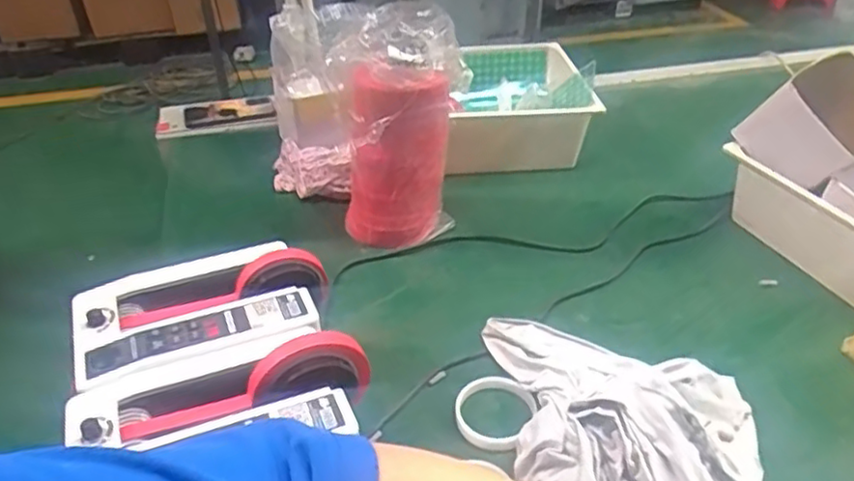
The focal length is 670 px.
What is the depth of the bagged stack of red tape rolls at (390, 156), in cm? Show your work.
Opposite edges: (402, 69), (393, 249)
True size ≈ 23.9 cm
Size in the image = √((402 − 393)² + (249 − 69)²) = 180 px
Depth = focal length × true size / size in the image = 670 × 23.9 / 180 = 89.0 cm
